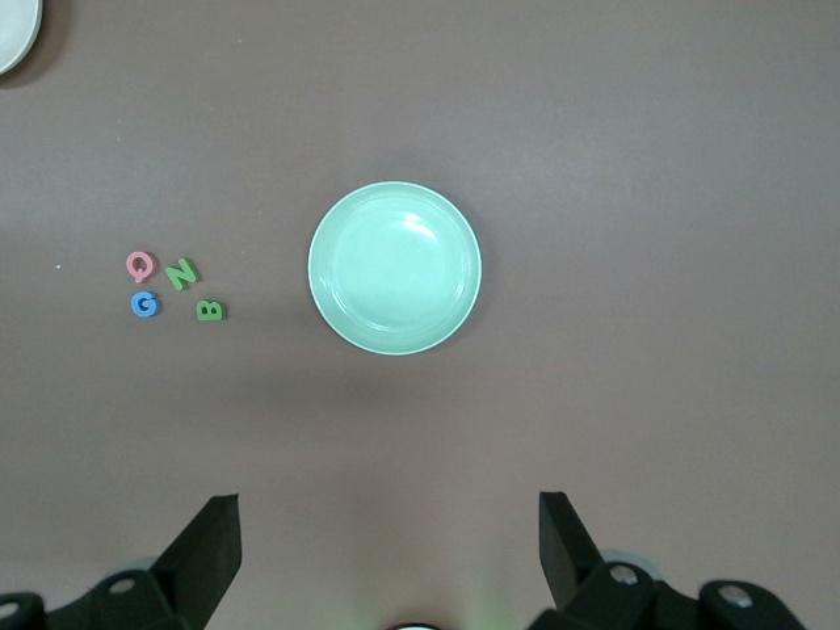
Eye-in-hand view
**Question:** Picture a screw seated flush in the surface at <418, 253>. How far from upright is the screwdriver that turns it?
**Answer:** 1 deg

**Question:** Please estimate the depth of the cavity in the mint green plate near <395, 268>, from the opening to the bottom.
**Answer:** 0.02 meters

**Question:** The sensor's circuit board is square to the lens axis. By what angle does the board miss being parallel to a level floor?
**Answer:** 10 deg

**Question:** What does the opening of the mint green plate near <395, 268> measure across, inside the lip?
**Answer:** 0.19 meters

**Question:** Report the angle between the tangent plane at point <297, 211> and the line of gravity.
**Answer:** 90 deg

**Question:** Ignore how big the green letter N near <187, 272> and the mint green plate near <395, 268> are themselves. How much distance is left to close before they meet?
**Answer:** 0.14 meters

